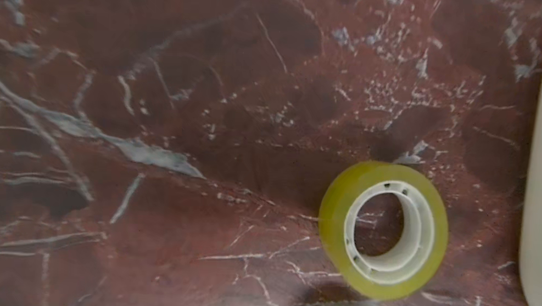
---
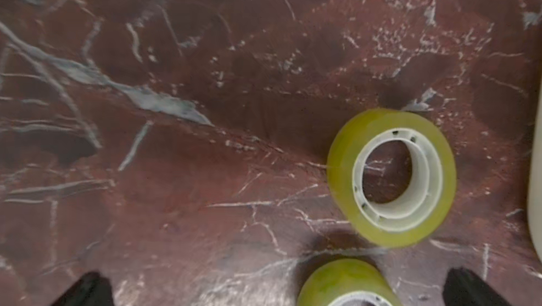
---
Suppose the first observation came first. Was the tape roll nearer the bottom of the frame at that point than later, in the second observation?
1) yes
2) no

1

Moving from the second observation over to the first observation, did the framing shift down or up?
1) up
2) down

1

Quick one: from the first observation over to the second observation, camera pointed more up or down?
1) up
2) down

2

